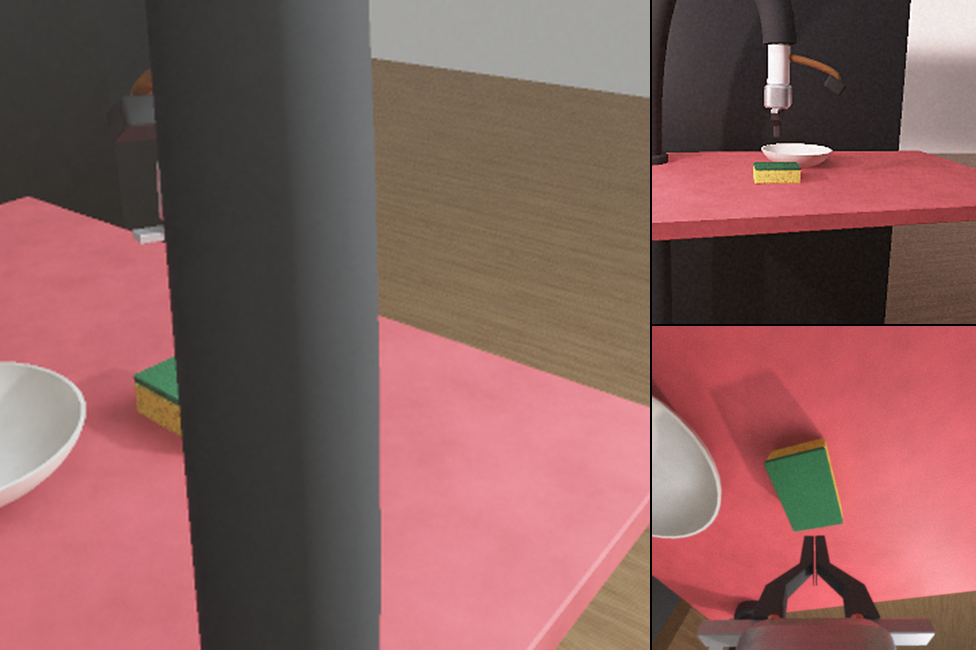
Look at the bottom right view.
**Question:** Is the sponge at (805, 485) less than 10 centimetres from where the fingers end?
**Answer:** yes

